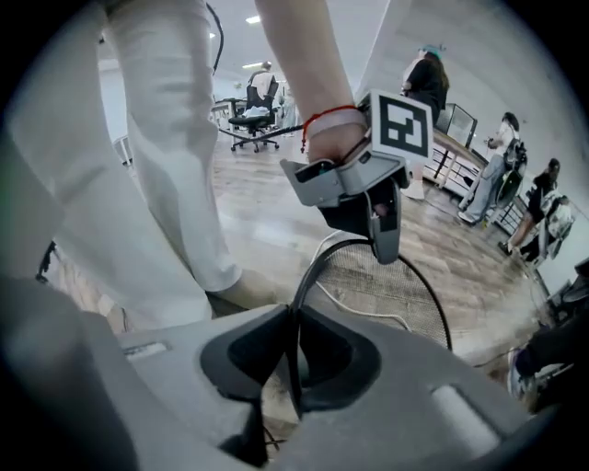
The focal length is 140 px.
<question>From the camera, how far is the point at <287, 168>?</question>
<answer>0.145m</answer>
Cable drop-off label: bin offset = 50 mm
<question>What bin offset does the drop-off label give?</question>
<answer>The label gives a bin offset of 50 mm.</answer>
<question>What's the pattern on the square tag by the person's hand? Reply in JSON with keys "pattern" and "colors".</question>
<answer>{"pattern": "blocky fiducial-style marker", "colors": ["black", "white"]}</answer>
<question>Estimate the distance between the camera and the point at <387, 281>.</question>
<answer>0.457m</answer>
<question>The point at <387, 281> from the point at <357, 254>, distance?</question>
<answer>0.163m</answer>
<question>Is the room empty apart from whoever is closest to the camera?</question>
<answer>No, there are other people in the background.</answer>
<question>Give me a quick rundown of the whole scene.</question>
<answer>A fisheye view of a bright indoor workspace, with grey gripper jaws at the bottom and a black cable running between them. Someone in light trousers stands close by, with a gripper device on their hand. Other people, desks and an office chair are in the background.</answer>
